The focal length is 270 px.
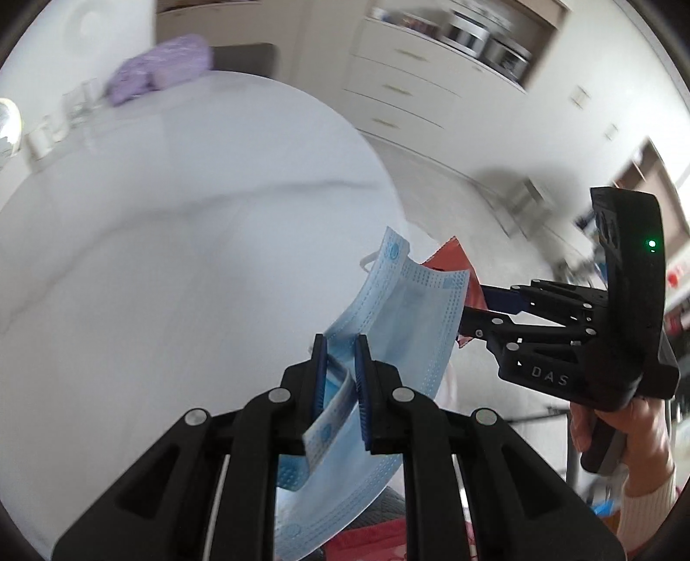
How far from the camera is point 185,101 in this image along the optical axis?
472 mm

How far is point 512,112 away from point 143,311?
2.208 meters

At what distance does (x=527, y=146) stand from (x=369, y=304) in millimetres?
2228

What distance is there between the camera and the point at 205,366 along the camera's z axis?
0.778 ft

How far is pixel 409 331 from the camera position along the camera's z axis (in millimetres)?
132

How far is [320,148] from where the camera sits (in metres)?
0.456

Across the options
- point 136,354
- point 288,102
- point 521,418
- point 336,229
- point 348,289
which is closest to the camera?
point 136,354

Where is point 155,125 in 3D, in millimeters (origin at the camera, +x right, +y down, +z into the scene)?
(-412, -341, 403)

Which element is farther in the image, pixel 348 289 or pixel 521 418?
pixel 521 418

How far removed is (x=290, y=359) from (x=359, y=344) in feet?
0.563

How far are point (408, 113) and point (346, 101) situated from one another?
477 millimetres

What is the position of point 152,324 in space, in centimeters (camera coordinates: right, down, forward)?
(-21.3, 4.8, 23.9)

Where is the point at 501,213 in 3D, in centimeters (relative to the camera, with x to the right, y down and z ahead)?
(129.6, -55.8, 190.6)

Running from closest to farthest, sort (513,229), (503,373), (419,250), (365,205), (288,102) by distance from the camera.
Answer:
1. (503,373)
2. (365,205)
3. (288,102)
4. (419,250)
5. (513,229)

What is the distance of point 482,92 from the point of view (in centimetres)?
133.6

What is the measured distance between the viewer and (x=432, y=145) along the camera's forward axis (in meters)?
1.844

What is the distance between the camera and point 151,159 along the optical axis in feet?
1.159

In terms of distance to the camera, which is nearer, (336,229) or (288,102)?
(336,229)

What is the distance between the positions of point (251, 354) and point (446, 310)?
0.666 ft

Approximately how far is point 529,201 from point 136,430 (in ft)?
8.302

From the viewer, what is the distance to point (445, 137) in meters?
1.750

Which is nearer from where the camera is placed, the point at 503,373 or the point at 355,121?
the point at 503,373

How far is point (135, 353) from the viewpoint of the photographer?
21.8cm
